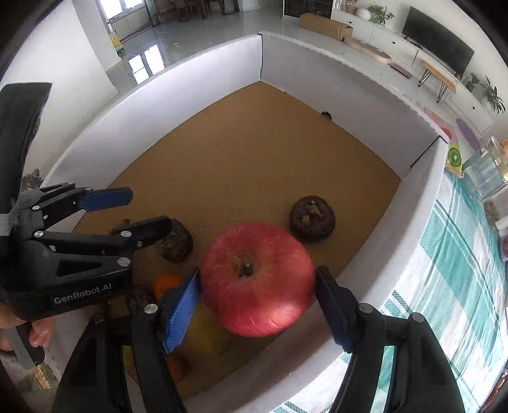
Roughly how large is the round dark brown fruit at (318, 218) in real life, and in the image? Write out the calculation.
Actual span ≈ 4.4 cm
Opposite edges: (289, 218), (335, 218)
Span in the image = 335 − 289 = 46 px
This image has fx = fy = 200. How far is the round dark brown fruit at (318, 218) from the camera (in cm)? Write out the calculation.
Distance from the camera = focal length × actual span ÷ span in the image = 200 × 4.4 ÷ 46 = 19.1 cm
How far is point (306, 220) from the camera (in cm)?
17.8
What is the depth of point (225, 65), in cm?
20.2
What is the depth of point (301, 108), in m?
0.24
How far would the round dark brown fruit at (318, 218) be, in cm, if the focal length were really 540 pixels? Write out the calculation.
Distance from the camera = focal length × actual span ÷ span in the image = 540 × 4.4 ÷ 46 = 51.7 cm
